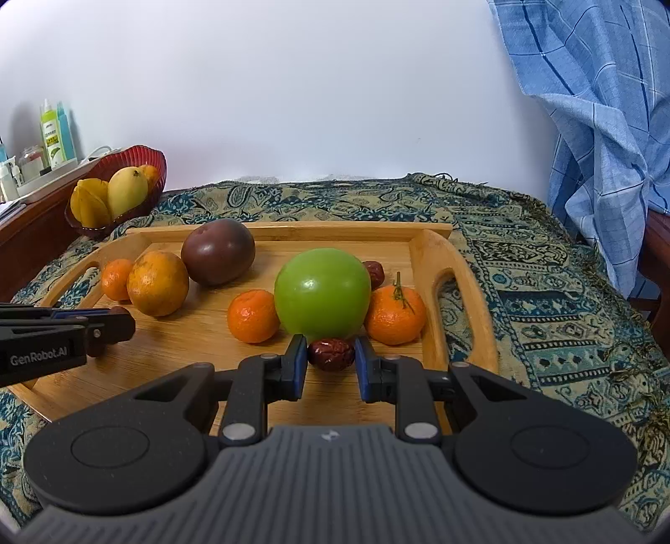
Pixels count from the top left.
Between the paisley cloth near (524, 268) and the green apple near (323, 295), the greater distance from the camera belongs to the paisley cloth.
Between pixel (247, 523) and the purple-brown round fruit near (218, 251), the greater distance from the camera belongs to the purple-brown round fruit near (218, 251).
Between pixel (327, 352) and pixel (272, 4), the greater distance from the camera belongs to pixel (272, 4).
Between pixel (596, 253) and pixel (299, 79), the greater distance from the camera belongs to pixel (299, 79).
Between pixel (565, 260) and pixel (160, 33), the greater distance from the camera belongs to pixel (160, 33).
The actual distance between the paisley cloth near (524, 268) and the green apple near (323, 295) is close to twenty-one centimetres.
